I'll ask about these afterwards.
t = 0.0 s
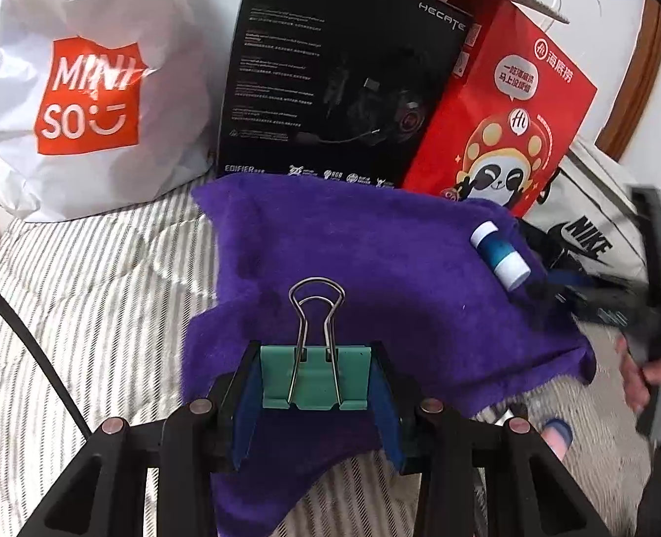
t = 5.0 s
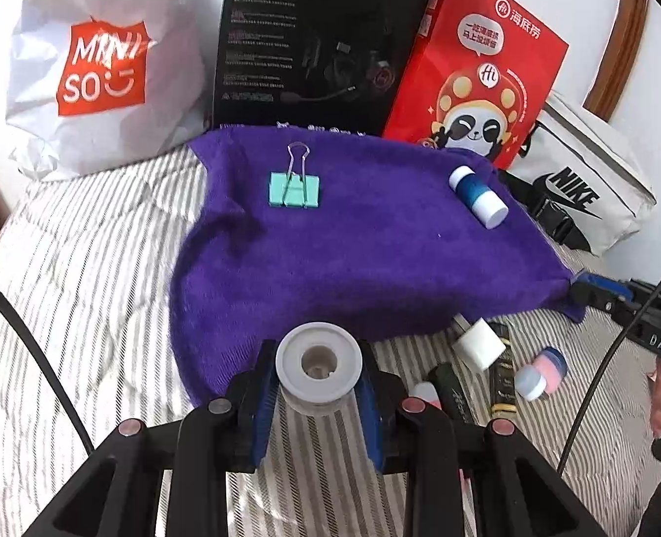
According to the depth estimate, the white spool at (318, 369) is 10.7cm from the camera.
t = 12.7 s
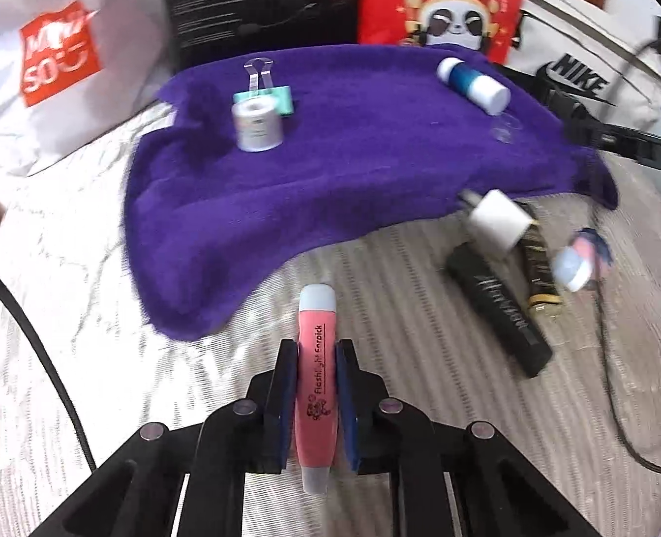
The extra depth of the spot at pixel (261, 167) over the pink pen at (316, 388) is 7.3cm.
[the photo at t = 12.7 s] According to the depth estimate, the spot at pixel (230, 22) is 22.1cm from the camera.
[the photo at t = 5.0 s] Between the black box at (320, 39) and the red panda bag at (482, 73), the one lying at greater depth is the red panda bag.
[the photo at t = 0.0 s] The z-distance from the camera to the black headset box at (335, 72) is 22.4cm.
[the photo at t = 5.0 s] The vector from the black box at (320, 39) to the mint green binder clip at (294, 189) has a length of 16.8cm.
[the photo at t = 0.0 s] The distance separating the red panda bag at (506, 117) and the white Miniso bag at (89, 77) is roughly 38.4cm.
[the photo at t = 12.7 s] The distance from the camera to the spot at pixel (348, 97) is 24.0cm.
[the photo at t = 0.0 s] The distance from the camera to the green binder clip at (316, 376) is 10.7cm.
